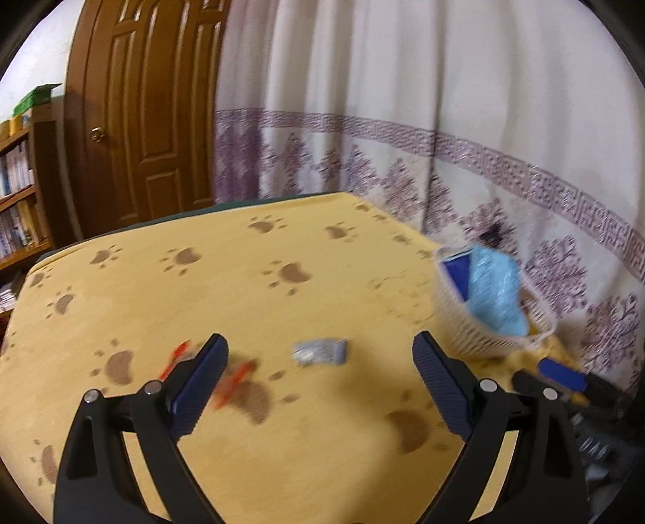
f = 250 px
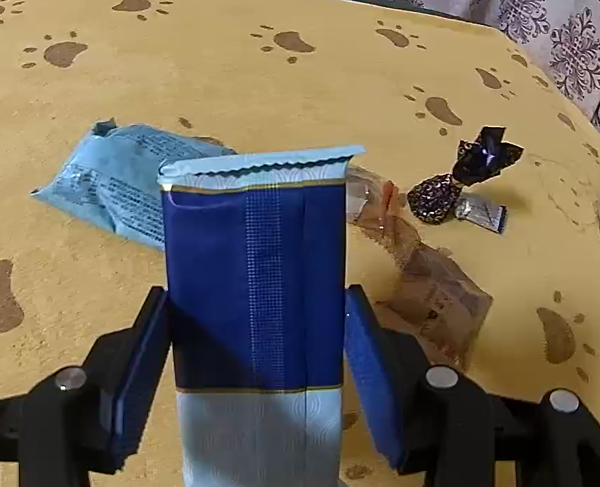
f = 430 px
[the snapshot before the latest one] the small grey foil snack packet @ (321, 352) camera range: 0.228 m
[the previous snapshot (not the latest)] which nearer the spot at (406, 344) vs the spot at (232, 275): the spot at (406, 344)
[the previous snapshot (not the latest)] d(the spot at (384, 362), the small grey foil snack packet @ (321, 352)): 0.069 m
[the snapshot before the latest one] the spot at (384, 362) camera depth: 0.237 m
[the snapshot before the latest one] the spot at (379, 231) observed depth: 0.470 m
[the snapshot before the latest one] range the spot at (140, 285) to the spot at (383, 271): 0.353 m
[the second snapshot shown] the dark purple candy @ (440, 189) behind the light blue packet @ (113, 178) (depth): 0.074 m
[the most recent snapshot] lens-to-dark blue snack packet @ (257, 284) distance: 0.110 m
